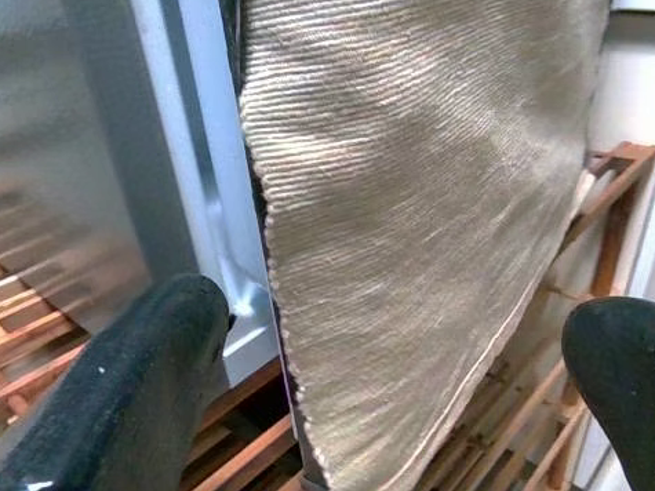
In this photo, of pixel (170, 299) and pixel (281, 175), the more distant one is pixel (281, 175).
The camera's distance to pixel (233, 395) comes out to twenty-seven centimetres.
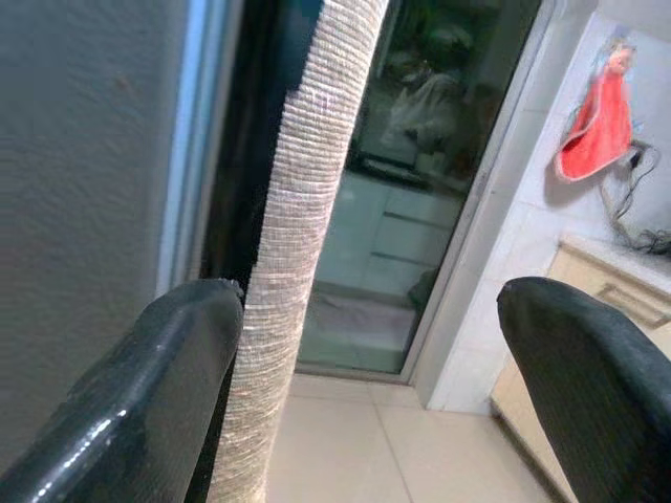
In this photo, of pixel (163, 113) and pixel (529, 206), the more distant one is pixel (529, 206).
The camera's distance to the cloth at pixel (305, 262) comes out to twelve centimetres.
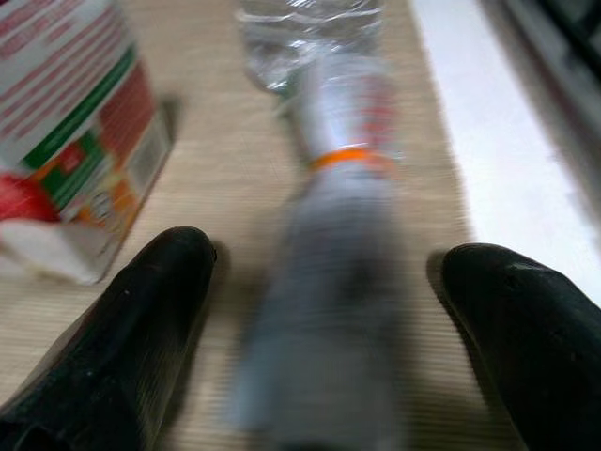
In this photo, of pixel (540, 222) and the small grey bottle at pixel (324, 283), the more distant one is pixel (540, 222).
The camera's distance to pixel (349, 91) comes out to thirteen centimetres.
